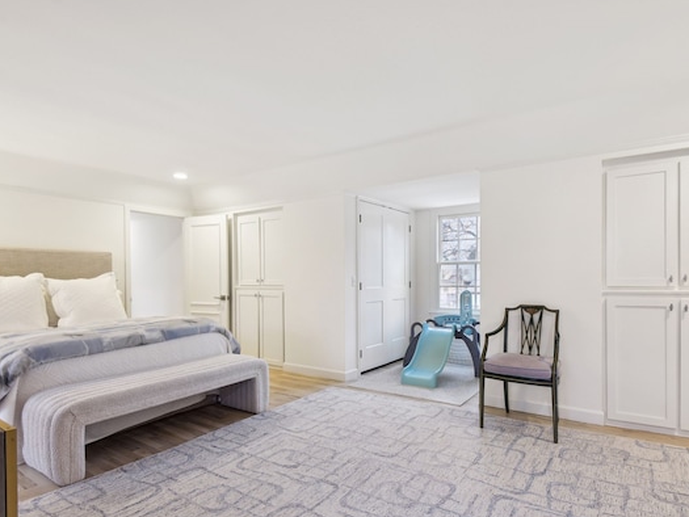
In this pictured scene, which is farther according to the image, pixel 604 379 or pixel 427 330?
pixel 427 330

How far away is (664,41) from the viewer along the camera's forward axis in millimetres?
2009

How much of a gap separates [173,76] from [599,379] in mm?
3500

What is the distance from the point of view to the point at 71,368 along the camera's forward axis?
2.66 m

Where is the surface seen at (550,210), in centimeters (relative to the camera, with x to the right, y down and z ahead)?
(160, -37, 305)

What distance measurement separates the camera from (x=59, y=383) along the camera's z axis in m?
2.58

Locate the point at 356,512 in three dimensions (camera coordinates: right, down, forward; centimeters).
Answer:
(6, 120, 189)

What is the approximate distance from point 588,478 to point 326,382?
2579mm

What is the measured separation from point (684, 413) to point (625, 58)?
2.30 metres

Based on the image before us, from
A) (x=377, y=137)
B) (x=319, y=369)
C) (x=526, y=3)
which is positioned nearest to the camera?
(x=526, y=3)

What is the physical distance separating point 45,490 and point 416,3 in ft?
9.95

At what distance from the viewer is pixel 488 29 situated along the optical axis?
194 cm

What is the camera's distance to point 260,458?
97.4 inches

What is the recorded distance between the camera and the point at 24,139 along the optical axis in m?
3.63

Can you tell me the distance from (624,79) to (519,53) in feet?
2.64

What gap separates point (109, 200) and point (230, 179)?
4.41ft

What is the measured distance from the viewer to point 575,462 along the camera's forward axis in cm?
228

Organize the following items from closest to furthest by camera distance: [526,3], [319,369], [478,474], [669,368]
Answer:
[526,3] < [478,474] < [669,368] < [319,369]

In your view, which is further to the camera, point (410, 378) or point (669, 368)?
point (410, 378)

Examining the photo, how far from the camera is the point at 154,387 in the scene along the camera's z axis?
2644 millimetres

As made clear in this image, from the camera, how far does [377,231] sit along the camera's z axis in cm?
477

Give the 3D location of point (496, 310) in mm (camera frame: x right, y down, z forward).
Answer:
(1271, 432, 3295)

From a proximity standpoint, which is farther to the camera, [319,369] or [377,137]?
[319,369]
